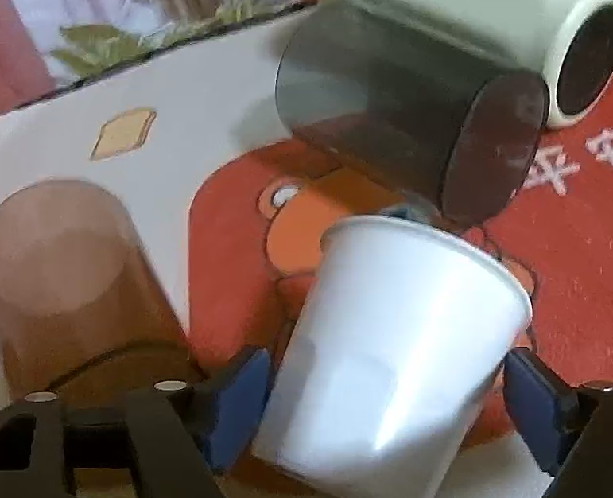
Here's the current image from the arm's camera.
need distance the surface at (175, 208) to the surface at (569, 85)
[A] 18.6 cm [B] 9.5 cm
[A]
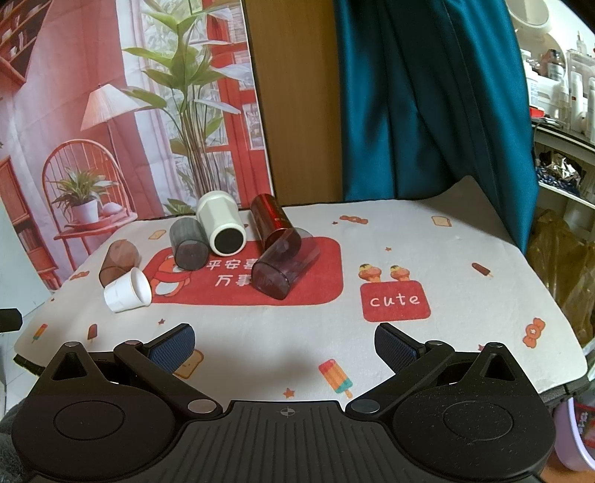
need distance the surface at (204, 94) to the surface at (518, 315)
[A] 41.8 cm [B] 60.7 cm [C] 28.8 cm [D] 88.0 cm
[D]
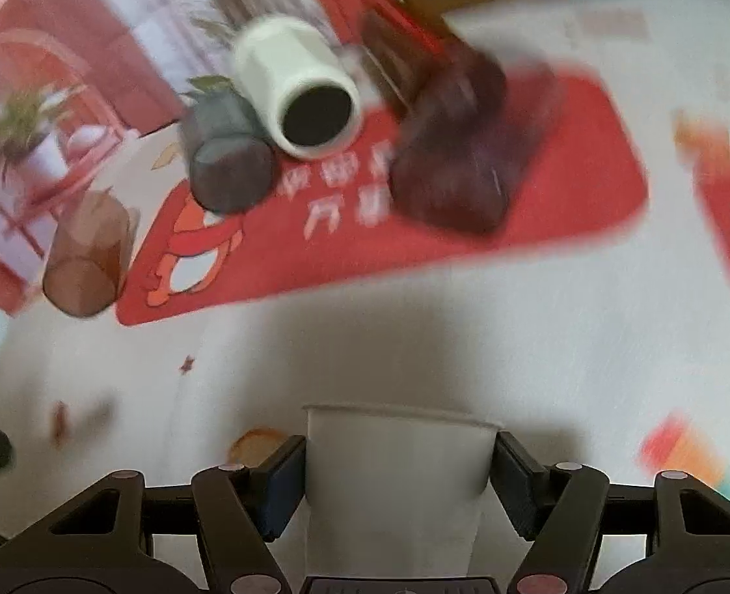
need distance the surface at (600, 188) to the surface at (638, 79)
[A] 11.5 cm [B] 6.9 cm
[A]
